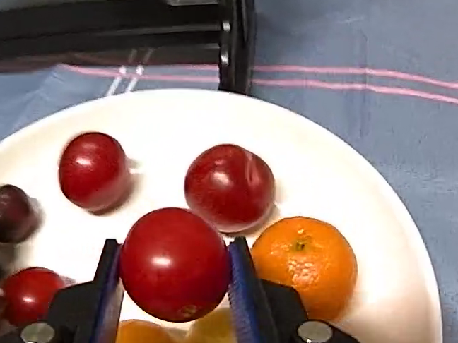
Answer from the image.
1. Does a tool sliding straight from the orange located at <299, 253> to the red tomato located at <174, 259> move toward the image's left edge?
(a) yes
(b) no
(a)
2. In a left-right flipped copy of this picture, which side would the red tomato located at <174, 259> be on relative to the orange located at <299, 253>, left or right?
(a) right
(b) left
(a)
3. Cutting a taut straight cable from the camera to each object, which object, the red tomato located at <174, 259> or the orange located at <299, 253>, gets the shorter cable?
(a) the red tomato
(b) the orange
(a)
